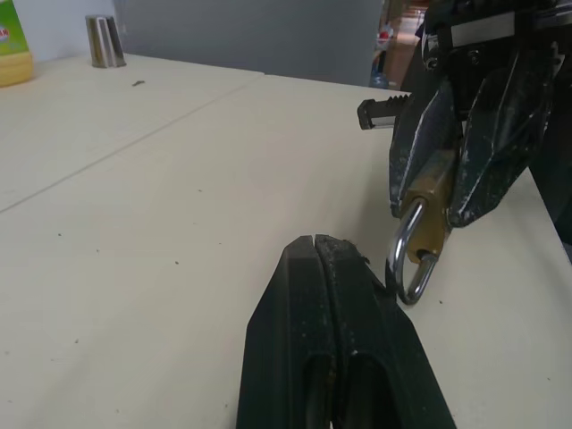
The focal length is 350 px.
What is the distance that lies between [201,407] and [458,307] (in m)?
0.142

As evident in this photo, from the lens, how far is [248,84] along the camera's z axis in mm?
557

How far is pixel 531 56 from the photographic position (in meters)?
0.106

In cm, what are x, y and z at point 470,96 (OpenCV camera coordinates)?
(6.1, -4.0, 11.4)

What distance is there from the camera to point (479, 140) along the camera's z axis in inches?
4.04

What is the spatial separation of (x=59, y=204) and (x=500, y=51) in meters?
0.286

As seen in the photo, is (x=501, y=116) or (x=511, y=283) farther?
(x=511, y=283)

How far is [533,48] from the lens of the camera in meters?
0.108

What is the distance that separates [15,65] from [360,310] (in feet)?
2.138

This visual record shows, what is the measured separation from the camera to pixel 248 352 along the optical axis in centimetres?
6.3

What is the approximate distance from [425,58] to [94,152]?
31.8 cm

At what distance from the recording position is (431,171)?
0.347 feet

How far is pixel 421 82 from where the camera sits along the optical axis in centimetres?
11.8

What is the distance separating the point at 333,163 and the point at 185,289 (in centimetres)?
19.2

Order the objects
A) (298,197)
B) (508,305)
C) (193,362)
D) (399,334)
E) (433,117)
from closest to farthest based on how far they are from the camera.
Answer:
(399,334), (433,117), (193,362), (508,305), (298,197)

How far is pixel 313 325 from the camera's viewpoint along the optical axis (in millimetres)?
63

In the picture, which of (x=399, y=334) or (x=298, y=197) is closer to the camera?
(x=399, y=334)

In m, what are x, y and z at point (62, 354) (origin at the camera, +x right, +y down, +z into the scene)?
(-0.102, 0.063, 0.160)

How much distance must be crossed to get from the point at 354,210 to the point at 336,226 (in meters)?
0.027

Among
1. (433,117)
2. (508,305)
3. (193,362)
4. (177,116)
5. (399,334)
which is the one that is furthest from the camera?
(177,116)

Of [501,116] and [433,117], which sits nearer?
[501,116]

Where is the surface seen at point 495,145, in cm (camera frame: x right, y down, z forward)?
(6.1, -2.1, 10.1)

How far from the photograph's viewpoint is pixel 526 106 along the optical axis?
0.102 meters
